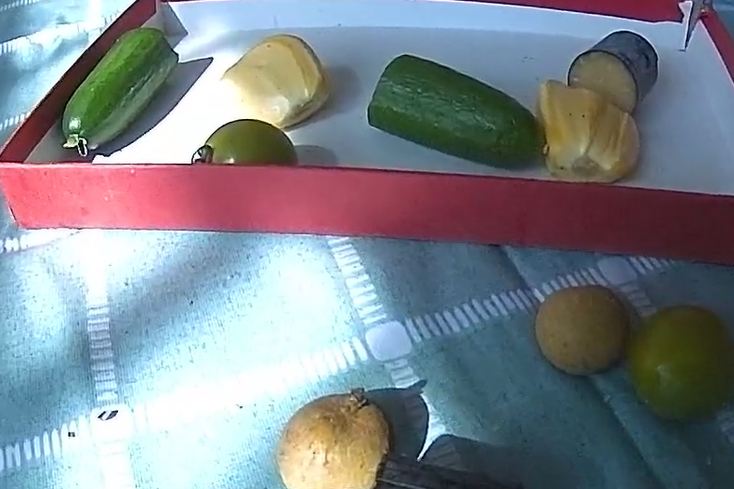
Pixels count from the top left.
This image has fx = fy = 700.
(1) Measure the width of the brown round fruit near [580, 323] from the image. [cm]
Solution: roughly 2.8 cm
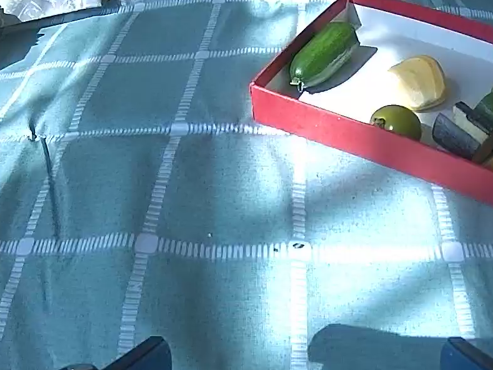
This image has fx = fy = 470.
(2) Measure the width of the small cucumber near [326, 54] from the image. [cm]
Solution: roughly 3.1 cm
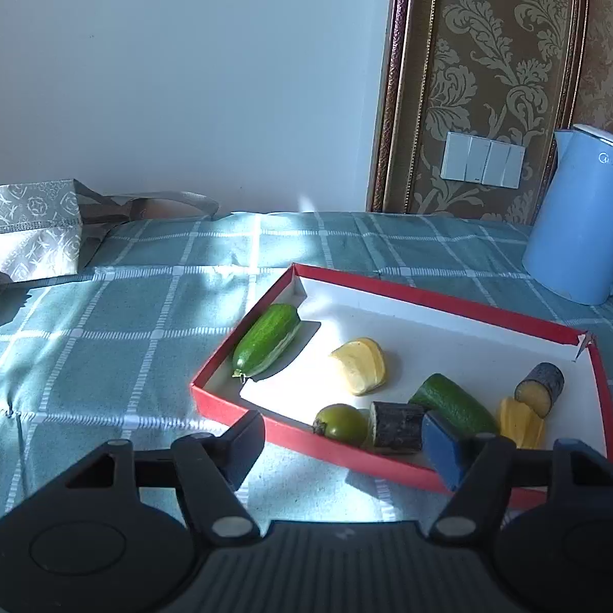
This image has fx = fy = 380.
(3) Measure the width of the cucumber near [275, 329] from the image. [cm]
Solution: roughly 3.1 cm
